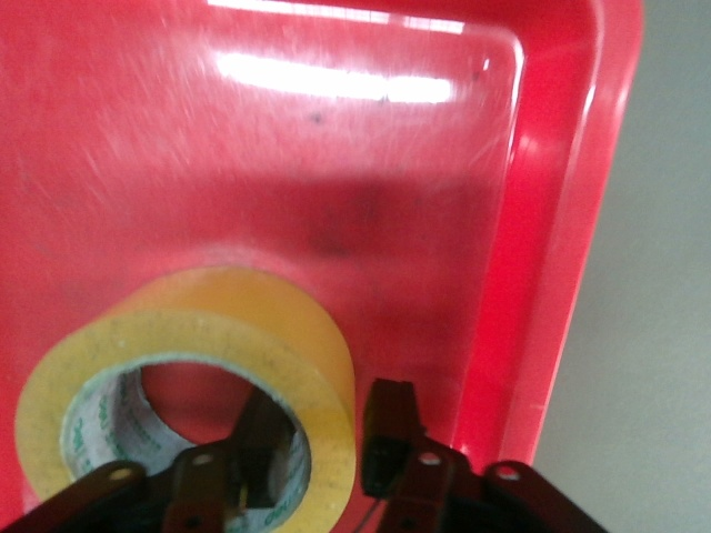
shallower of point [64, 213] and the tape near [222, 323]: the tape near [222, 323]
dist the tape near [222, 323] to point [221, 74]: 92 mm
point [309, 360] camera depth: 127 mm
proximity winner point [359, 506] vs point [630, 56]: point [630, 56]
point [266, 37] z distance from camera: 151 mm
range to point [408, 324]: 182 mm
